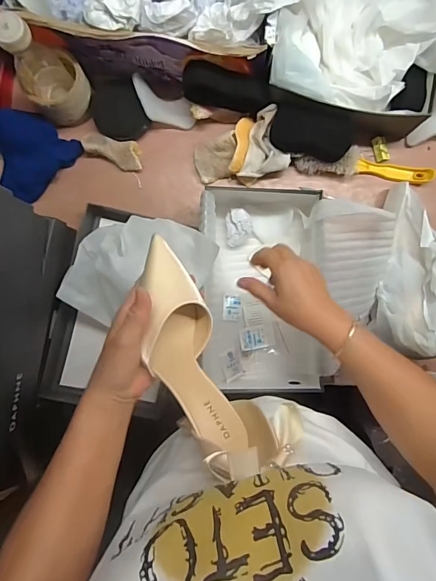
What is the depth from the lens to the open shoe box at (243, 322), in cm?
61.1
